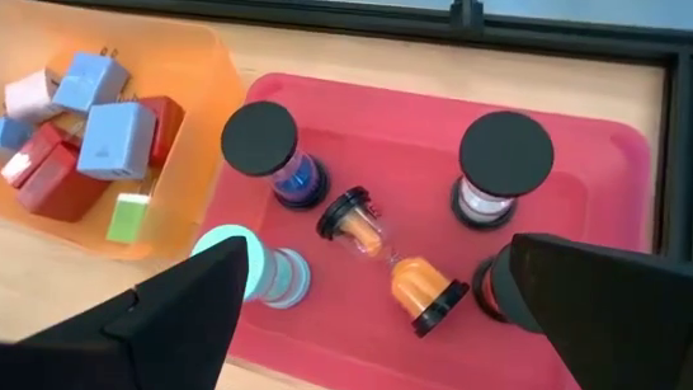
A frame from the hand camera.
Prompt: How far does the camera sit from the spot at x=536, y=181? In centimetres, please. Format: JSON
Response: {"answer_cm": 20.4}

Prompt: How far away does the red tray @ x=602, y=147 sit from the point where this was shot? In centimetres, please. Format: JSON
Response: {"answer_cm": 26.0}

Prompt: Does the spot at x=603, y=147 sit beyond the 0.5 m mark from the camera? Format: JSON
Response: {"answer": false}

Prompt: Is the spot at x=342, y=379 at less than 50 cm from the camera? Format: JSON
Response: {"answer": true}

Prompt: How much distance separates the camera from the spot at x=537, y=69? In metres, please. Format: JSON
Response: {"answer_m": 0.326}

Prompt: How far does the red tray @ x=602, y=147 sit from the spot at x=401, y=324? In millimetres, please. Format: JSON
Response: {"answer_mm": 177}

